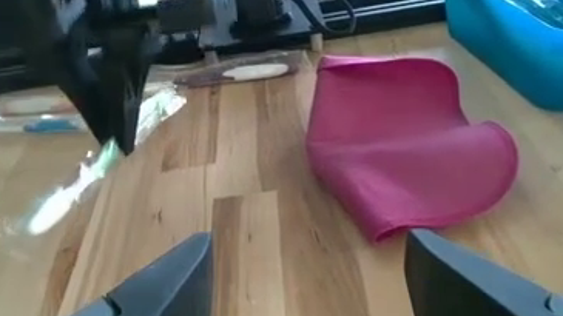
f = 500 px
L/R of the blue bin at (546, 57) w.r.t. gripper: right
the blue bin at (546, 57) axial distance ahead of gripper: 25.1cm
